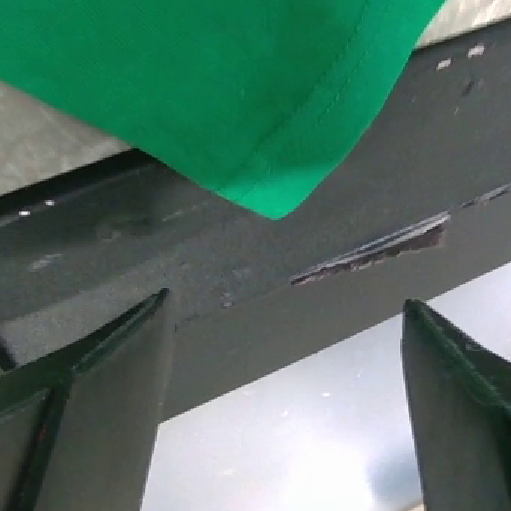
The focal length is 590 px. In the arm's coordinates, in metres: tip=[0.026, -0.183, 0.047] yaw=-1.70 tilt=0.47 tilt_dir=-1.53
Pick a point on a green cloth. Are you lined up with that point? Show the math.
Green cloth: at (230, 23)
Spot straight below the gripper: (232, 214)
Offset right in the image ≈ 0.004 m
Offset up in the image ≈ 0.059 m
Image right, in the arm's axes = (cos(yaw), sin(yaw)) = (cos(-1.70), sin(-1.70)) = (-0.129, -0.992)
Image up, in the arm's axes = (-sin(yaw), cos(yaw)) = (0.992, -0.129)
Move = offset right × image right + offset up × image up = 0.004 × (-0.129, -0.992) + 0.059 × (0.992, -0.129) = (0.058, -0.012) m
Target = tip + move = (0.026, -0.183) + (0.058, -0.012) = (0.084, -0.195) m
Distance to move = √(0.058² + (-0.012)²) = 0.059 m
Lined up (within 0.02 m)? 0.059 ≥ 0.02, so no
